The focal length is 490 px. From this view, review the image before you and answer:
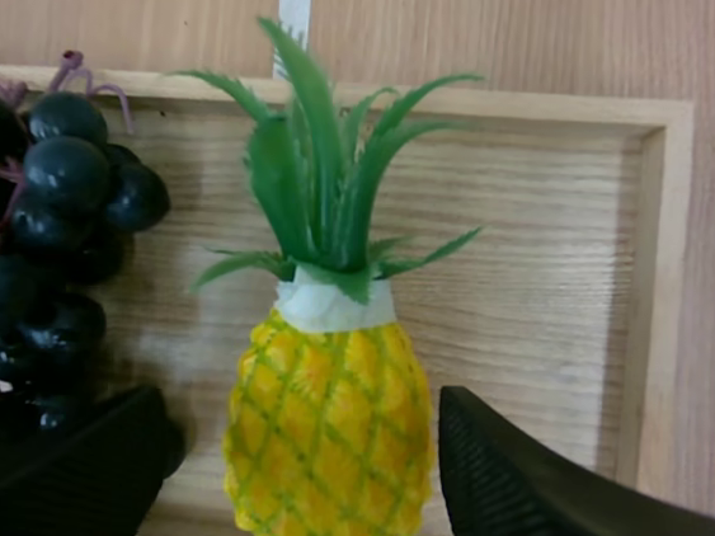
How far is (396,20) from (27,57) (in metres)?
0.15

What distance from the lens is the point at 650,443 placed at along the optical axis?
14.2 cm

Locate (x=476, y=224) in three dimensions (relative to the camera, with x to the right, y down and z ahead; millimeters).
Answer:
(40, -15, 164)

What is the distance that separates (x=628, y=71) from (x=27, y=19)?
0.745ft

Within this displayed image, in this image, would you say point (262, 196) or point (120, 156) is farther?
point (120, 156)

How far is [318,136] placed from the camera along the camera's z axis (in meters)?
0.12

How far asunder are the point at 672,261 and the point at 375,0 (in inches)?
5.23

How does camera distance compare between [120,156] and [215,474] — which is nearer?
[120,156]

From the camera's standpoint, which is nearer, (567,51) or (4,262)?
(4,262)

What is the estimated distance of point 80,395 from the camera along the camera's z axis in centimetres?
15.2

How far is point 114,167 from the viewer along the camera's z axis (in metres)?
0.14

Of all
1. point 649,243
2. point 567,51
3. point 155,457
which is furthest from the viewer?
point 567,51

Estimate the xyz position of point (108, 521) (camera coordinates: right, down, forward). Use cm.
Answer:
(-4.6, 4.7, 9.0)

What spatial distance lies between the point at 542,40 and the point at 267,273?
4.97 inches

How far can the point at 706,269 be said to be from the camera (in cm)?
16.3

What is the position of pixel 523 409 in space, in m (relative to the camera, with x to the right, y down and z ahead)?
(0.055, 0.047, 0.162)

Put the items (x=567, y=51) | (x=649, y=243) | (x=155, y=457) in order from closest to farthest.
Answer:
1. (x=155, y=457)
2. (x=649, y=243)
3. (x=567, y=51)

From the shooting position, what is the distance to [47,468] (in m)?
0.07

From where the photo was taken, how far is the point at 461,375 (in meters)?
0.17

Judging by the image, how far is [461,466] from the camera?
9.8 centimetres

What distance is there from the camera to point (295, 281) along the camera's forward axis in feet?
0.40

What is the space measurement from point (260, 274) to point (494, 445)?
11.1cm

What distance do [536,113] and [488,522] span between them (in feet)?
0.38
